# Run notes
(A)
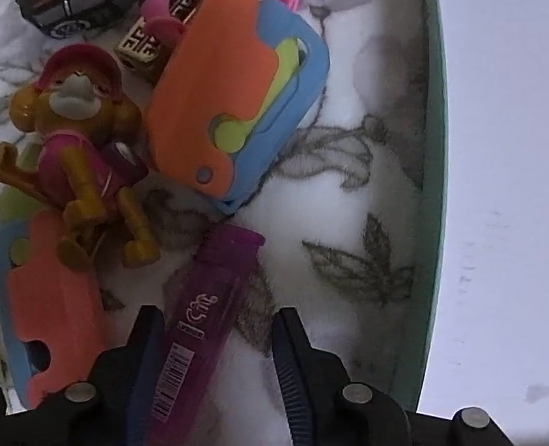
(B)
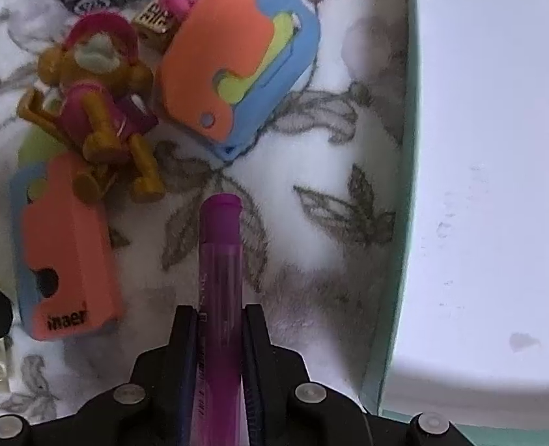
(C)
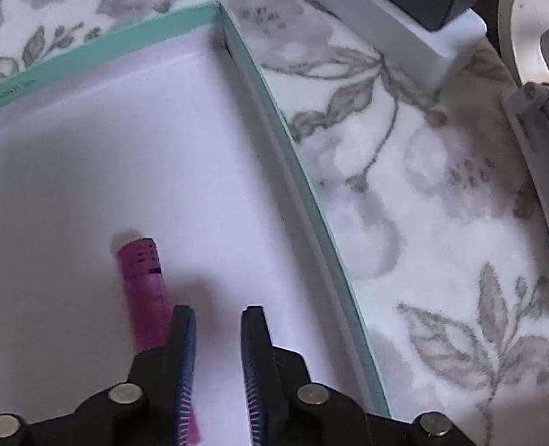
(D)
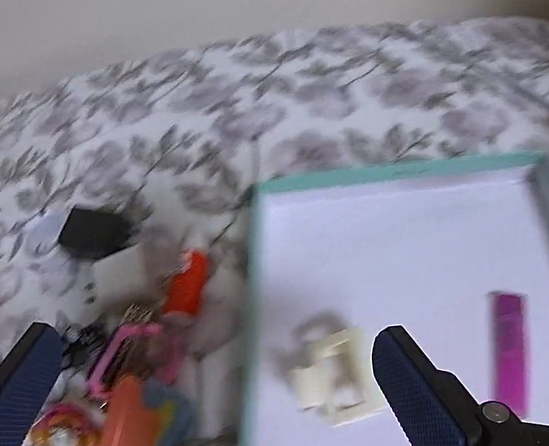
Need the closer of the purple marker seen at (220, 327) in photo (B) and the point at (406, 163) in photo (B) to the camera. The closer one is the purple marker seen at (220, 327) in photo (B).
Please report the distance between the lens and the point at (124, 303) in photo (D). 27.1 centimetres.
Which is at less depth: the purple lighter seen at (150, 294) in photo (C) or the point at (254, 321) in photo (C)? It's the point at (254, 321) in photo (C).
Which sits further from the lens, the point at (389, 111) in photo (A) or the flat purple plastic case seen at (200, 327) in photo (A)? The point at (389, 111) in photo (A) is deeper.
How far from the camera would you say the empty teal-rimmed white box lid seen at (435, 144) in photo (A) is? It's 12.0 centimetres away.
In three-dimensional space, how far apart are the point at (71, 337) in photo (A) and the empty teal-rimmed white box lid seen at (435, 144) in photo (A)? Just about 13.0 centimetres.
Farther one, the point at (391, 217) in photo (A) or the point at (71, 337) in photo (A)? That would be the point at (391, 217) in photo (A).
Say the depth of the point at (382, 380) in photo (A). Estimated at 12.5 centimetres.
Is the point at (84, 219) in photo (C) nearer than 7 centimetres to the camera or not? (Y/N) N
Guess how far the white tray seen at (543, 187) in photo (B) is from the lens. The camera is 14.4 centimetres from the white tray seen at (543, 187) in photo (B).
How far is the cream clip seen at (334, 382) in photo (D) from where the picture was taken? Around 20.9 centimetres.
